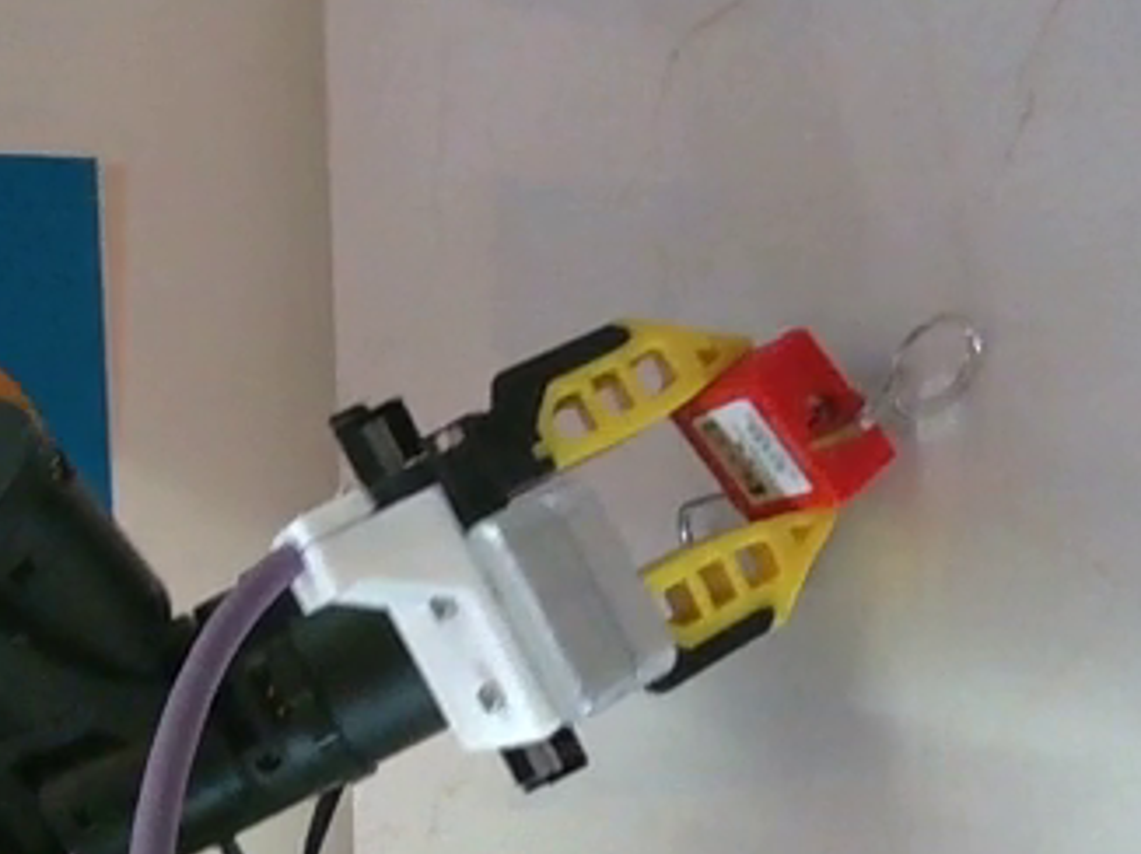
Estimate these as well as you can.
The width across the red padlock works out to 37 millimeters.
